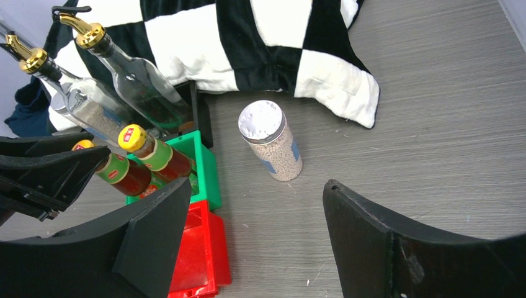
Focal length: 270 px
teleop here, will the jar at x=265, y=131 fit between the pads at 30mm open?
Nope
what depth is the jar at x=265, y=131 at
Roughly 315mm
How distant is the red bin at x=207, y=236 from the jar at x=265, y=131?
Roughly 161mm
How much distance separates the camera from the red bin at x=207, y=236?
Roughly 357mm
